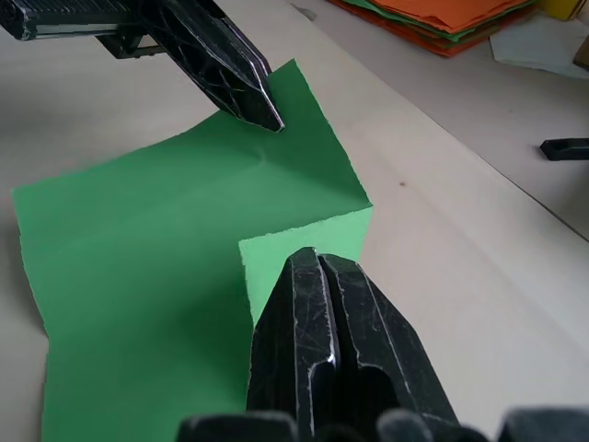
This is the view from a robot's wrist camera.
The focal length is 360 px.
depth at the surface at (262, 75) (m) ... 0.152
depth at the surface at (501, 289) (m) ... 0.165
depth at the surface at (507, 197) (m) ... 0.203
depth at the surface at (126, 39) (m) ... 0.155
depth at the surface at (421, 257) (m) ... 0.175
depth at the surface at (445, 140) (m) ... 0.232
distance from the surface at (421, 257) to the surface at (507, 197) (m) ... 0.073
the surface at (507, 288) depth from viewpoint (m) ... 0.166
